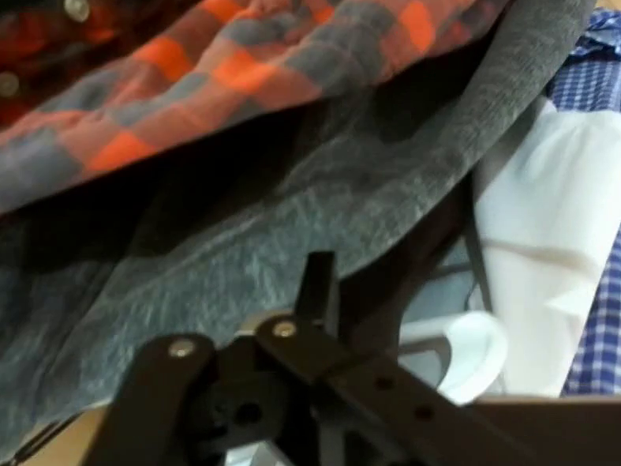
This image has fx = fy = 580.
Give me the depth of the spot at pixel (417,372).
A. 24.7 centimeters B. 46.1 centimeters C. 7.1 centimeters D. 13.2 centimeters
A.
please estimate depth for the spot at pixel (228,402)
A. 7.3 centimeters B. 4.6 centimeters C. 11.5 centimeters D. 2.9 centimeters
C.
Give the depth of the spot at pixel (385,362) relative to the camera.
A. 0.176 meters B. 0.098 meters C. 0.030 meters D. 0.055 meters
B.
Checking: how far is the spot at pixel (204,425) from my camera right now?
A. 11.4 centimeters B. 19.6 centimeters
A.
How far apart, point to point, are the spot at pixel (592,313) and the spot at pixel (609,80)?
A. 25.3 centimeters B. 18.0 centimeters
A.
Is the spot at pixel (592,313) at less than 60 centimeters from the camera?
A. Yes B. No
A.
